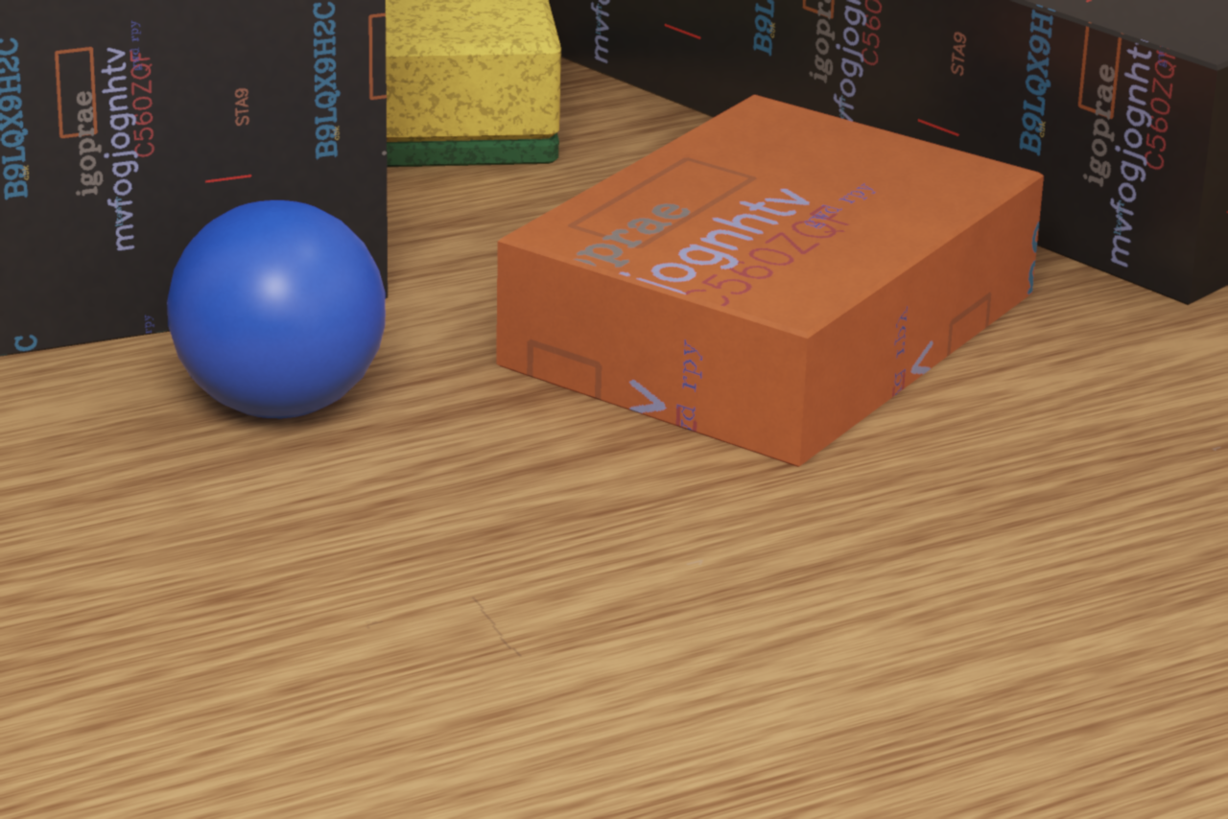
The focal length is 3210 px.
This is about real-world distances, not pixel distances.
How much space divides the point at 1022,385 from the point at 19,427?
203 mm

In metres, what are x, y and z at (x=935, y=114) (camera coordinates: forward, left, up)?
(0.728, -0.073, 0.067)

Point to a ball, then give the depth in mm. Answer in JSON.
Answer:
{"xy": [276, 309], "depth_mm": 611}

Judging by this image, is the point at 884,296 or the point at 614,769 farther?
the point at 884,296

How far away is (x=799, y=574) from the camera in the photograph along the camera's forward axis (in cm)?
58.9

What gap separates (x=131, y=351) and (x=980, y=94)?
0.649 ft

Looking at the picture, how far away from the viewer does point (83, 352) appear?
2.167 feet

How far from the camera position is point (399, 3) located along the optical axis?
0.760 metres

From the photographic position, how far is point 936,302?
2.151 ft

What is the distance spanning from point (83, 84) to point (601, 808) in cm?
20.2

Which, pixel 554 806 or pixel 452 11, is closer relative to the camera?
pixel 554 806

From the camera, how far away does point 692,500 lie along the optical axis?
24.11 inches

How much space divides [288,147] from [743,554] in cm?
13.8

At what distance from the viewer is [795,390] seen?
617 mm

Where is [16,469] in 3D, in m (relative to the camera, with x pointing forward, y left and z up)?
(0.616, 0.115, -0.012)

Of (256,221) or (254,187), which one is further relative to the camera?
(254,187)

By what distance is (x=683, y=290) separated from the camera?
62.6 centimetres

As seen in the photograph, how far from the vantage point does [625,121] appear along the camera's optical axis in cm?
77.7
